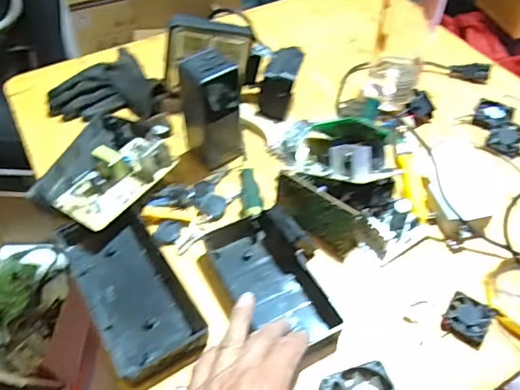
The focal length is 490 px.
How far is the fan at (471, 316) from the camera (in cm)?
46.3
